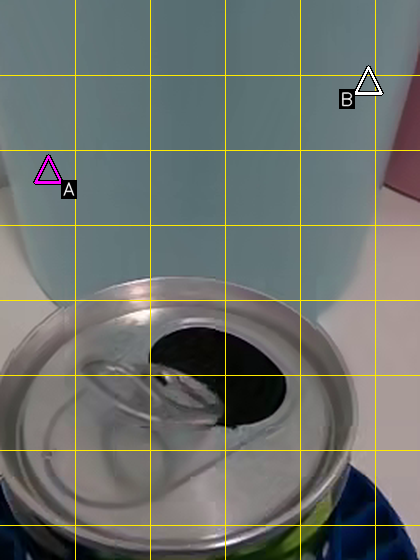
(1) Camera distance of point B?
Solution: 17.6 cm
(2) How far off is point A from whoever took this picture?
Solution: 19.6 cm
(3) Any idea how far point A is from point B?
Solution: 10.1 cm
